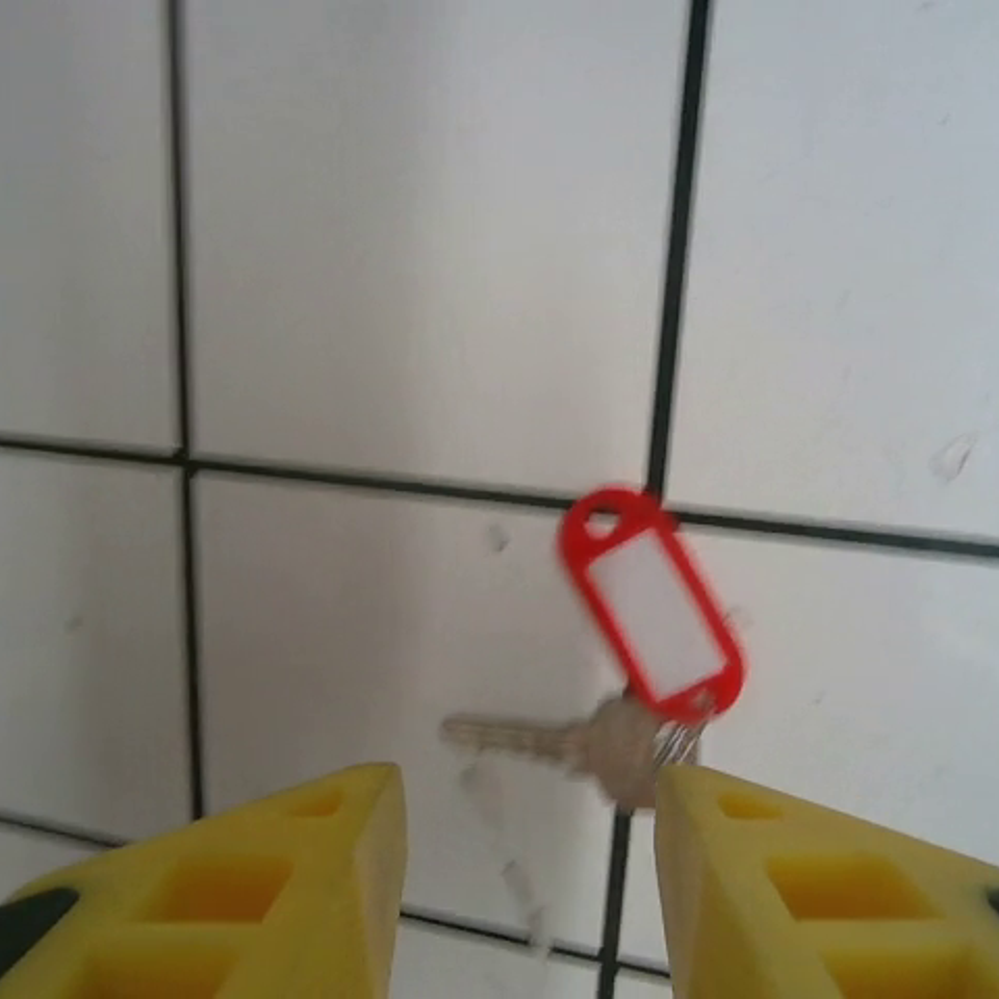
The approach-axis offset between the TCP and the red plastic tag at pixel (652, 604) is 6 cm.
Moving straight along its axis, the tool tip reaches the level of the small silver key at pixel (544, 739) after 6 cm.
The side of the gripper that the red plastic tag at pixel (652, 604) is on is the right.
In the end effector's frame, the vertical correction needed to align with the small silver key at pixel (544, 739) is 5 cm down.
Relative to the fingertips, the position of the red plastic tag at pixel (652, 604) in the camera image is higher.
